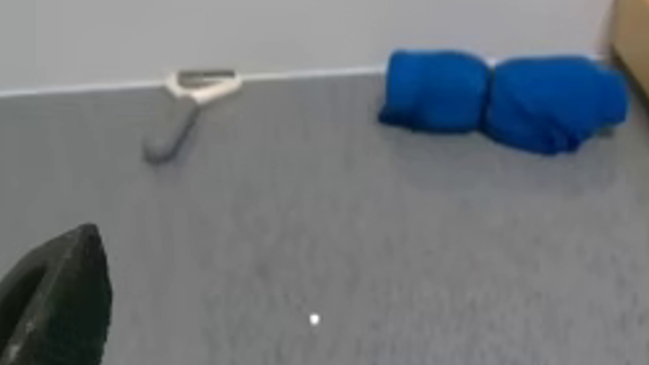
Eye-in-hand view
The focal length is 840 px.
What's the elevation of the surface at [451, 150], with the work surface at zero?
0.0 inches
